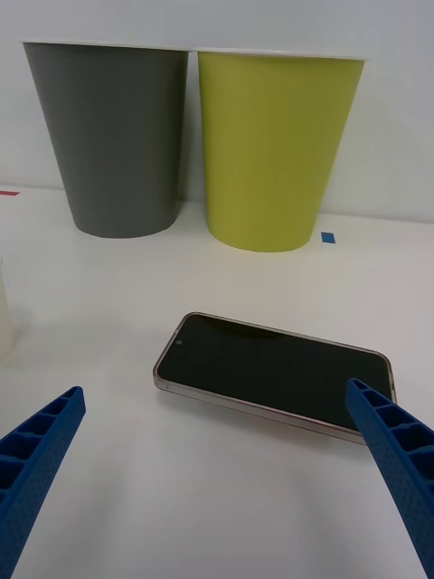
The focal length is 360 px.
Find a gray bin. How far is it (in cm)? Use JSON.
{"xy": [115, 133], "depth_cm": 41.8}
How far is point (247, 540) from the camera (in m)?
0.194
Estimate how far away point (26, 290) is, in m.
0.383
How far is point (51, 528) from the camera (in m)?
0.194
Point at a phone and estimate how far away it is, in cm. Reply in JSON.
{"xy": [276, 374], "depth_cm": 24.7}
